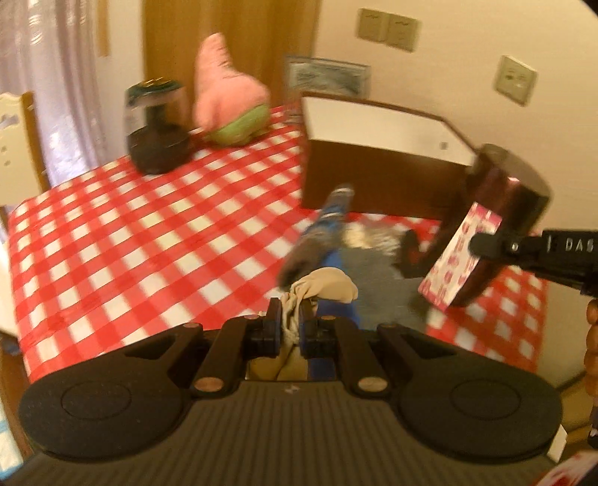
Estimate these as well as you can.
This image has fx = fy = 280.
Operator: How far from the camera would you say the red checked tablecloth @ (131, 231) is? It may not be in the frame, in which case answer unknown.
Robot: 35.7cm
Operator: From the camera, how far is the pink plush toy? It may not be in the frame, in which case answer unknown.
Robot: 46.7cm
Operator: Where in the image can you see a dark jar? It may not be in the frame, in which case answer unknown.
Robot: (157, 131)
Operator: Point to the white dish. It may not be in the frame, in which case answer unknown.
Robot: unknown
